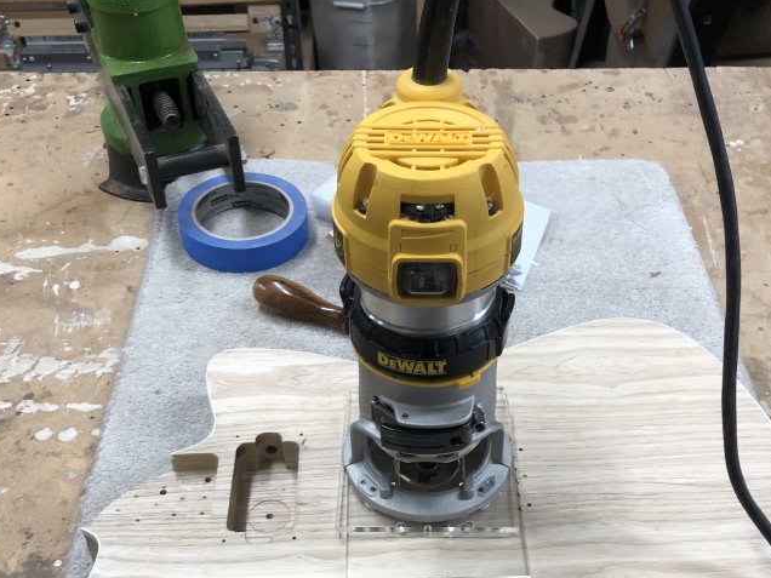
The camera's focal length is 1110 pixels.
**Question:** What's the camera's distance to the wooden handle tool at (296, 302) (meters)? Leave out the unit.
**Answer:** 0.821

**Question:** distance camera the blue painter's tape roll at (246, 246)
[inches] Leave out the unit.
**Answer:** 34.1

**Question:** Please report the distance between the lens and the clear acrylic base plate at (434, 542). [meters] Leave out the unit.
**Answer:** 0.638

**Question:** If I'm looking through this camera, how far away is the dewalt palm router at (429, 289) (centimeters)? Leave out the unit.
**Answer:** 53.0

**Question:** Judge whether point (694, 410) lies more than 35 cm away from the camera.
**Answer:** Yes

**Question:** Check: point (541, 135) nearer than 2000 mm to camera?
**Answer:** Yes

